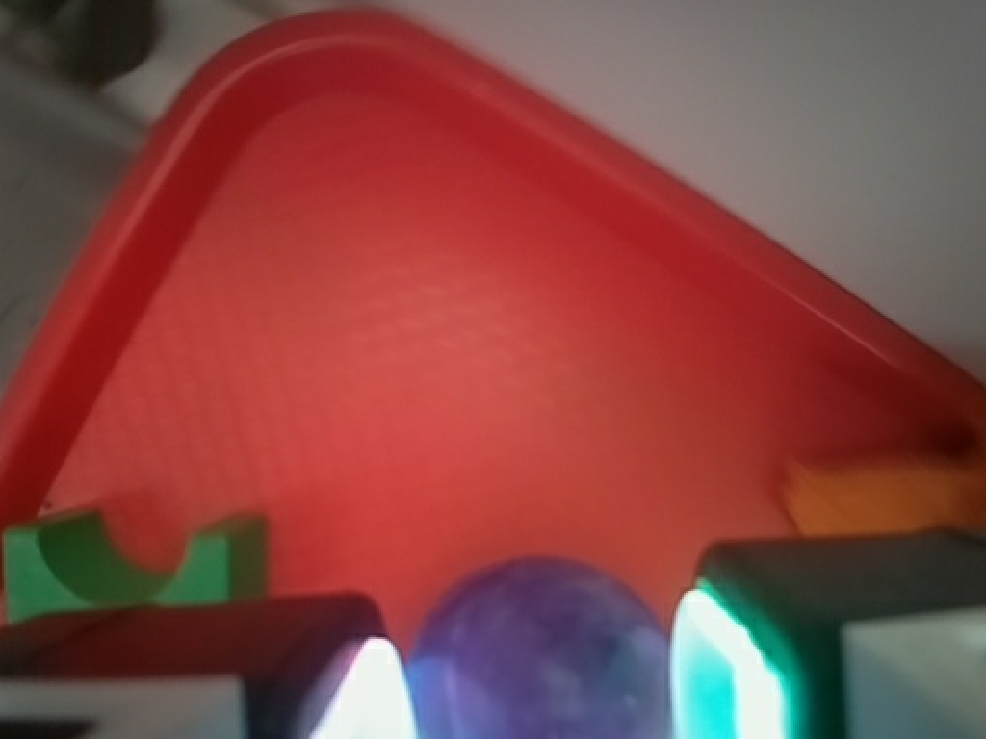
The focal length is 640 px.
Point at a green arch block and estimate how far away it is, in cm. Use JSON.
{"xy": [124, 568], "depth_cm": 17.2}
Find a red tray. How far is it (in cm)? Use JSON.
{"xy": [438, 366], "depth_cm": 18.1}
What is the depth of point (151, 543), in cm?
17.6
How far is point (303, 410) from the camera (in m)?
0.178
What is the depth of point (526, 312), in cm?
18.2
